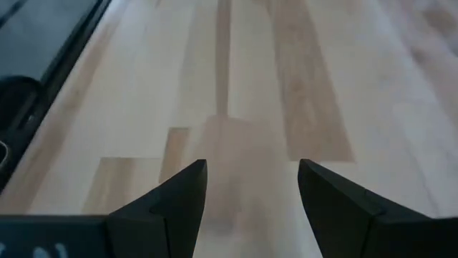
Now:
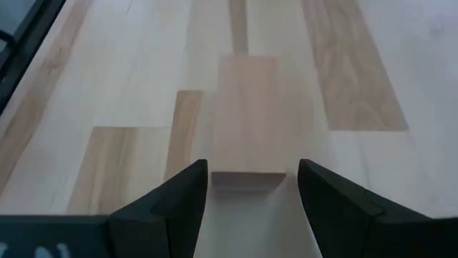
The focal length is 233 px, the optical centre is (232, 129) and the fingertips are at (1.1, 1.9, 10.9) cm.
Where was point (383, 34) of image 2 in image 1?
[341, 79]
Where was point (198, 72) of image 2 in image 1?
[186, 112]
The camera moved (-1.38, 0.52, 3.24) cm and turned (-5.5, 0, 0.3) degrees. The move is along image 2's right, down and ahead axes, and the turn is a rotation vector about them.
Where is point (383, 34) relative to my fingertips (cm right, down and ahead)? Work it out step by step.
In image 1: (341, 79)
Lens distortion: small
With the camera's turn undone = (341, 79) rotated by (5.5, 0, -0.3) degrees = (343, 54)
Disparity in x = 343 − 383 = -40 px
Pixels from centre = 343 − 232 = 111 px
Depth = (focal length × move right − pixels from centre × move ahead) / disparity = (233 × (-1.38) − 111 × 3.24) / (-40) = (-321.54 − 359.64) / (-40) = -681.18 / (-40) = 17.0 cm
Right of the camera ≈ 11.2 cm
Down from the camera ≈ -7.1 cm
Offset = (right, down, depth) − fingertips = (11.2, -7.1, 17.0) − (1.1, 1.9, 10.9) = (10.1, -9.0, 6.1) cm
Would closing now pinch that exact spot? no
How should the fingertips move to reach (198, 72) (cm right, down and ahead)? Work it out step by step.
In image 1: (186, 112)
Lens distortion: small
With the camera's turn undone = (186, 112) rotated by (5.5, 0, -0.3) degrees = (185, 90)
Disparity in y = 90 − 72 = 18 px
Pixels from centre = 90 − 129 = -39 px
Depth = (focal length × move down − pixels from centre × move ahead) / disparity = (233 × 0.52 − (-39) × 3.24) / 18 = (121.16 − (-126.36)) / 18 = 247.52 / 18 = 13.8 cm
Right of the camera = (x − centre x) × depth / focal length = (198 − 232) × 13.8 / 233 = -2.0 cm
Down from the camera = (y − centre y) × depth / focal length = (72 − 129) × 13.8 / 233 = -3.4 cm
Offset = (right, down, depth) − fingertips = (-2.0, -3.4, 13.8) − (1.1, 1.9, 10.9) = (-3.1, -5.3, 2.9) cm
Would closing now pinch that exact spot? no
